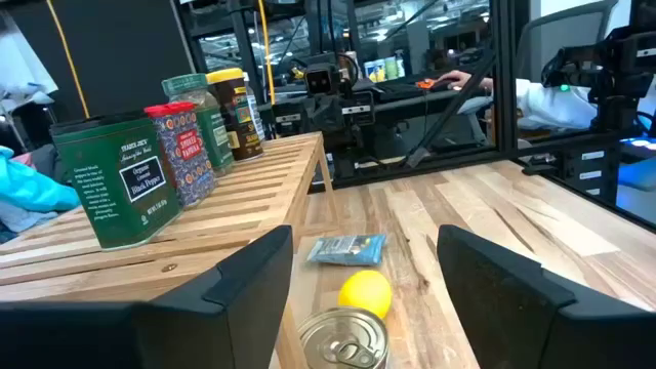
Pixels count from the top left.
**Question:** Up or down in the image: which way must the blue packet at 344,250 move to reach the silver round can at 344,341?
**Answer:** Down.

**Question:** Destination is the blue packet at 344,250. Moving the silver round can at 344,341 there: closer to the camera or farther from the camera?
**Answer:** Farther.

